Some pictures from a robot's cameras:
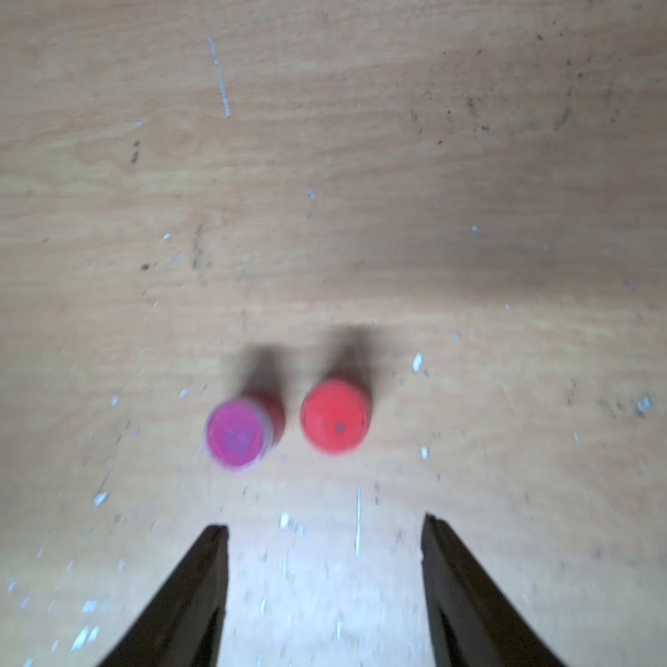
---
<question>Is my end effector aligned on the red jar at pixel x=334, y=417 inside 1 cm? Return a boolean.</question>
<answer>false</answer>
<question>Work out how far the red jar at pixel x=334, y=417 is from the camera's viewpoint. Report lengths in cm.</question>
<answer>17.2 cm</answer>
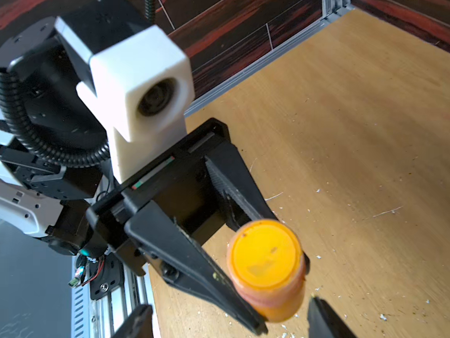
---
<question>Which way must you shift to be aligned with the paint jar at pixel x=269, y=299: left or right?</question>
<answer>right</answer>
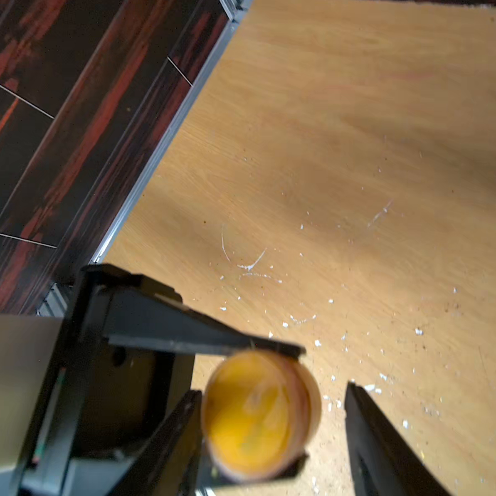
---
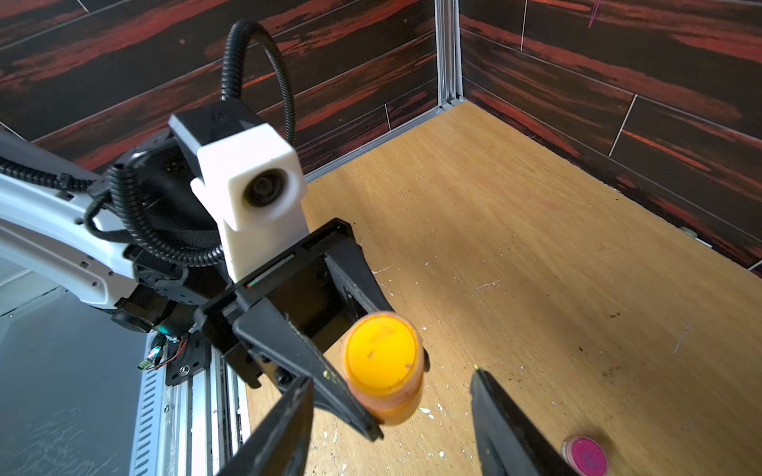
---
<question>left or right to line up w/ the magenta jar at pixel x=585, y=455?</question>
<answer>right</answer>
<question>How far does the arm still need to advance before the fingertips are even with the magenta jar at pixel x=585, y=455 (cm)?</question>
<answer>8.5 cm</answer>
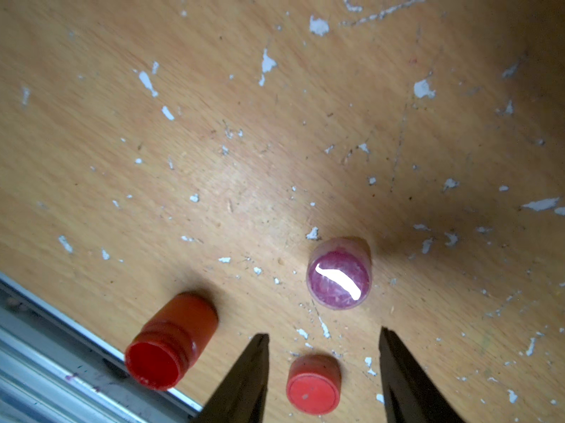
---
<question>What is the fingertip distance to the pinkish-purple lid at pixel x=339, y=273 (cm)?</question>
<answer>3.0 cm</answer>
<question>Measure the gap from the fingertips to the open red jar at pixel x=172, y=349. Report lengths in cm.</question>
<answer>7.8 cm</answer>
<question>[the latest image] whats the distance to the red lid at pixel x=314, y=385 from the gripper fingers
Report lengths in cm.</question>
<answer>6.5 cm</answer>
